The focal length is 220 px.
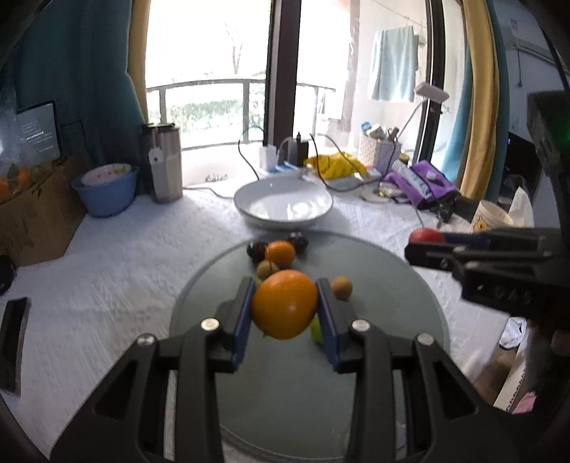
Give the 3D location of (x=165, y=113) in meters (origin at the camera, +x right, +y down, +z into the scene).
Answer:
(-1.003, -0.989, 1.463)

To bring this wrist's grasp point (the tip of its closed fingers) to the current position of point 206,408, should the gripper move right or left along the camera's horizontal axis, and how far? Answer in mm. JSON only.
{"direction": "left", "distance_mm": 20}

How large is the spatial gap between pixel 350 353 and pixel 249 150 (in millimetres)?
1994

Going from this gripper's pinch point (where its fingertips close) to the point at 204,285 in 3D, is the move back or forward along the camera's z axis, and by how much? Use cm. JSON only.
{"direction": "forward", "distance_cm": 10.8}

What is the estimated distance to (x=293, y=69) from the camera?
47.8cm

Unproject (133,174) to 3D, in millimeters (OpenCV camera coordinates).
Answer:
(-295, -109, 346)

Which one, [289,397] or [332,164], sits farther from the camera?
[332,164]

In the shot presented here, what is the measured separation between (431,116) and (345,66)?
1.50 metres

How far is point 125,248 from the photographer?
27.5 centimetres

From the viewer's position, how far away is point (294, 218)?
37.2cm

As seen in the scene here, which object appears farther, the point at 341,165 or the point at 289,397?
the point at 341,165

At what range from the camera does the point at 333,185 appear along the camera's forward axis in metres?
0.48

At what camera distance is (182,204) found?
16.01 inches

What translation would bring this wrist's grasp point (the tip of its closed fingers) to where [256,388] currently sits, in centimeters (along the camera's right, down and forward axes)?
(-2.2, 9.7, 1.5)

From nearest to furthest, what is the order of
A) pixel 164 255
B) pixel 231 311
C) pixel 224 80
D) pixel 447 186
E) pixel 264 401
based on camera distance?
1. pixel 231 311
2. pixel 264 401
3. pixel 164 255
4. pixel 447 186
5. pixel 224 80

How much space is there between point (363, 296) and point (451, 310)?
0.433ft

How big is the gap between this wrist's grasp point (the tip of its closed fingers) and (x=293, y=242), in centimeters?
16.1

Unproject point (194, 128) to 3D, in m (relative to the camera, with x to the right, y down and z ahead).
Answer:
(-0.792, -0.905, 1.673)

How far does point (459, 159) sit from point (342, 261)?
1.16 m

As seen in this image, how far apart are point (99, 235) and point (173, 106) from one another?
67.32 inches

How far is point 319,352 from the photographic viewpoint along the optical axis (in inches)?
6.99

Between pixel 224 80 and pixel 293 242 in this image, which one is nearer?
pixel 293 242

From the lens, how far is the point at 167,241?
305mm

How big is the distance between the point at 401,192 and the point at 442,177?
0.611 ft

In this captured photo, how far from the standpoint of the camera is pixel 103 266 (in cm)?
23.6

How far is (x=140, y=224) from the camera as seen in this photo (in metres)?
0.34

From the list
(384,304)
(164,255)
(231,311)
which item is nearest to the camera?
(231,311)
